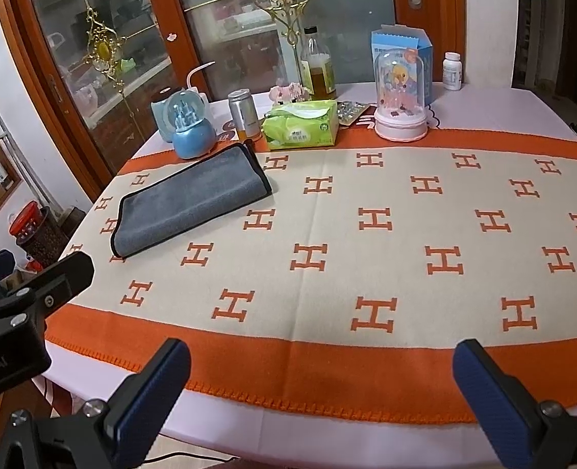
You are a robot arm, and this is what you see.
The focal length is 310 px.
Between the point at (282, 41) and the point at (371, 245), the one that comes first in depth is the point at (371, 245).
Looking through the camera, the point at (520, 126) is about 521 millimeters away.
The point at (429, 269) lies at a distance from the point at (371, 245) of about 83 millimeters.
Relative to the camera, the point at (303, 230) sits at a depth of 440 millimeters.
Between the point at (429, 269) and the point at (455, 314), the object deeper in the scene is the point at (429, 269).
